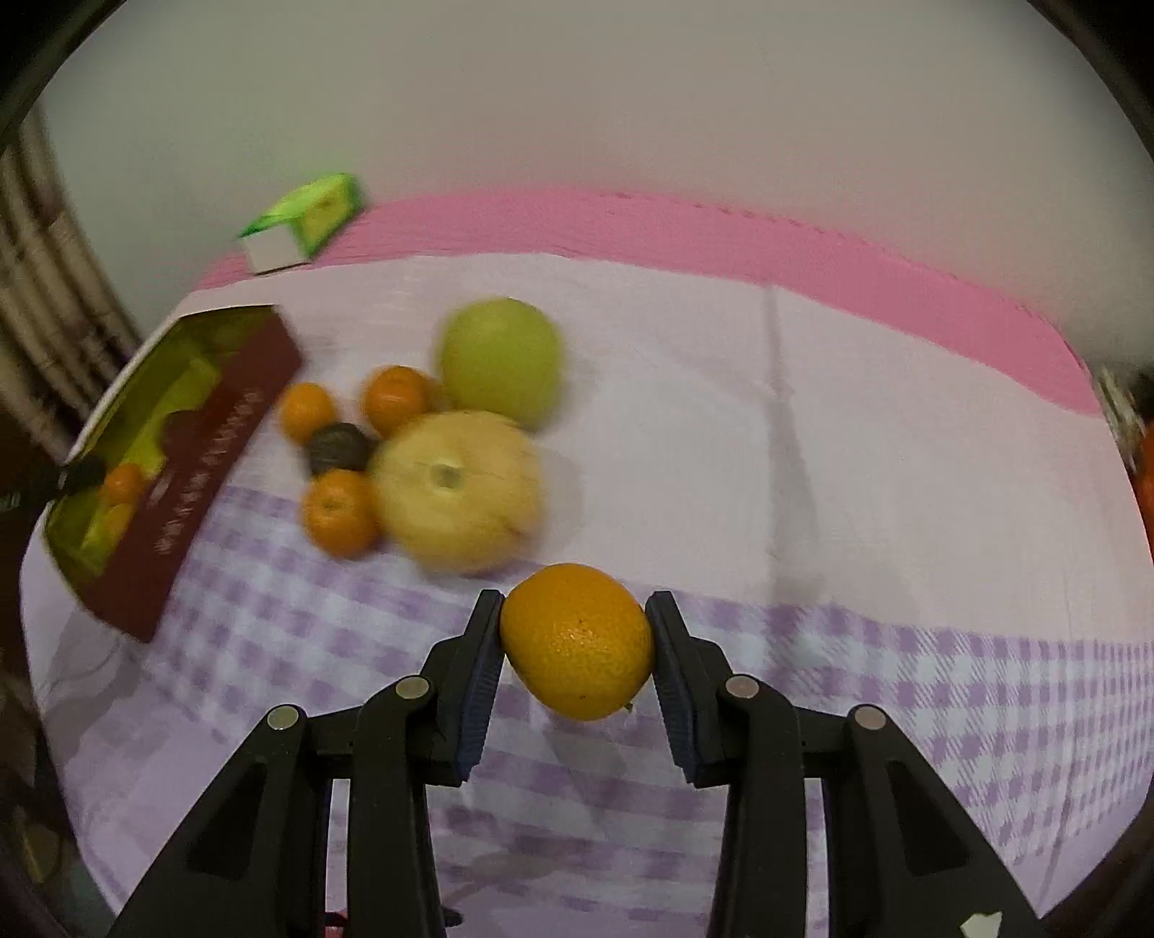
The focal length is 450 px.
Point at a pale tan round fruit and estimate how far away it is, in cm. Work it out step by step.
Location: (459, 477)
Edge pixels: (380, 512), (539, 471)
Apparent size = √((539 − 380)² + (512 − 471)²) = 164 px
Real size ≈ 6.2 cm
Distance = focal length × real size / apparent size = 450 × 6.2 / 164 = 17.0 cm
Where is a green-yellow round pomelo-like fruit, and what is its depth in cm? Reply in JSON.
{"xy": [503, 353], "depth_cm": 18.3}
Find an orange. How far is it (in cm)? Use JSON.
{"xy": [575, 633], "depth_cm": 9.4}
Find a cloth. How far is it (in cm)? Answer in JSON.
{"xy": [899, 522], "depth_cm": 18.3}
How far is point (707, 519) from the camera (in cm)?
19.1
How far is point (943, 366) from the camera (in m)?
0.247
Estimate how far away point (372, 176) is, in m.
0.391
